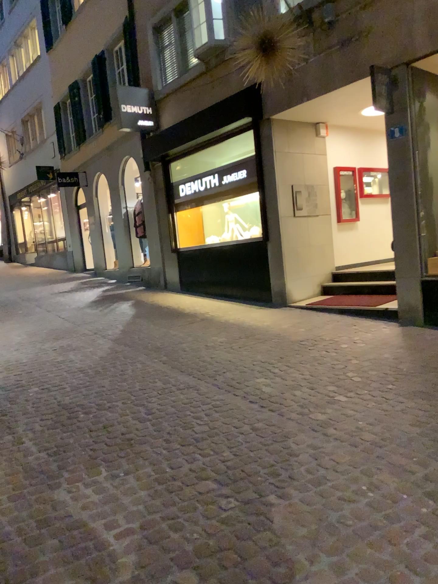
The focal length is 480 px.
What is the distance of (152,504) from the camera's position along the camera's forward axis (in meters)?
2.46

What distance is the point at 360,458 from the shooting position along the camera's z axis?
9.34ft

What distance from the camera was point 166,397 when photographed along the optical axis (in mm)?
4008

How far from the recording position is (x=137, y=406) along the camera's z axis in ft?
12.6

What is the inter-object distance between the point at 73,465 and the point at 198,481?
0.81m

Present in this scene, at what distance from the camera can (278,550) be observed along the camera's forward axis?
82.3 inches

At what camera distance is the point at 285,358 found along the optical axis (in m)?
4.87

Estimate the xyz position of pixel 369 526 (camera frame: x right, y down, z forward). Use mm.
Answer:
(700, 1114, 2225)

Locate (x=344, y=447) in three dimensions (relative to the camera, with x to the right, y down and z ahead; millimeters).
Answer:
(786, 1004, 2996)

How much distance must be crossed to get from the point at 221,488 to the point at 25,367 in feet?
10.3

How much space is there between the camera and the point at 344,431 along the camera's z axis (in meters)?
3.21

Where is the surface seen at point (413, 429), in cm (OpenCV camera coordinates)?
(129, 95, 318)

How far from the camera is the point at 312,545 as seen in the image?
2.11 metres

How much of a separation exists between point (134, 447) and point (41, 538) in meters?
0.94

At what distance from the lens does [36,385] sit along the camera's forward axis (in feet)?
14.4

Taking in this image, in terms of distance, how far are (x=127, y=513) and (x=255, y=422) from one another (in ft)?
4.18
